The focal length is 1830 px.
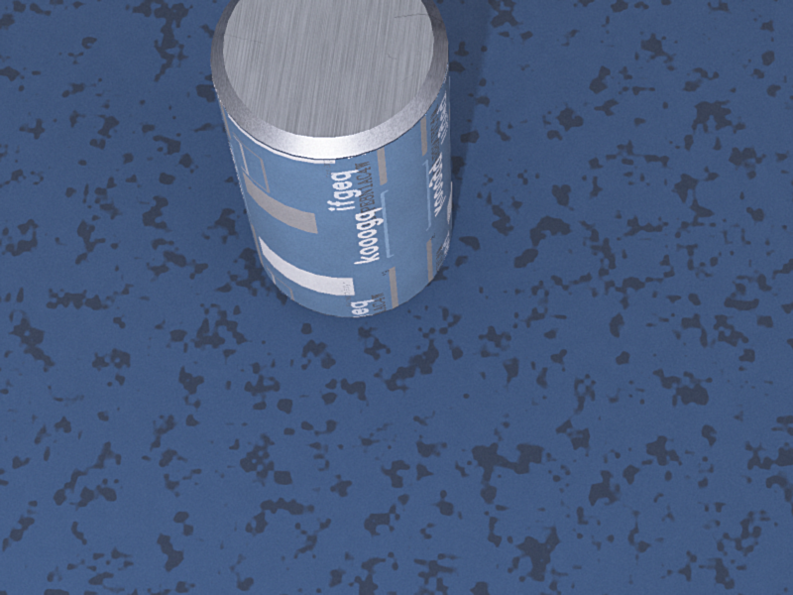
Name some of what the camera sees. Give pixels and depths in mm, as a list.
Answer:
- can [340,145]: 493 mm

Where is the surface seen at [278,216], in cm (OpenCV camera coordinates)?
(-3.5, -2.4, 54.0)

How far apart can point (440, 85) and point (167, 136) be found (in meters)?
0.160

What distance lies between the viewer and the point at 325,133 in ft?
1.615

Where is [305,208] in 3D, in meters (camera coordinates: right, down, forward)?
(-0.026, -0.025, 0.525)

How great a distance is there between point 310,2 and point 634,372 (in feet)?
0.554

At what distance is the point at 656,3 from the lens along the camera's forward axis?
2.118 feet

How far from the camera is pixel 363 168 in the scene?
0.502 m

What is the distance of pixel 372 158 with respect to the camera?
49.9 cm

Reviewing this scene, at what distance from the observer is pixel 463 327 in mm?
601

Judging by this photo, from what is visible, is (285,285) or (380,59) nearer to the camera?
(380,59)

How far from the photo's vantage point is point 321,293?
0.583m

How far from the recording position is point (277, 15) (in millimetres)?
507

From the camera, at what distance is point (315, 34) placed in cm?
50.4

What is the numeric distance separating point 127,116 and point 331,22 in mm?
151

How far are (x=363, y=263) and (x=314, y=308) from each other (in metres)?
0.044

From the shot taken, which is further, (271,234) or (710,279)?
(710,279)

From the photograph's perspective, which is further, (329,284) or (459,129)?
(459,129)
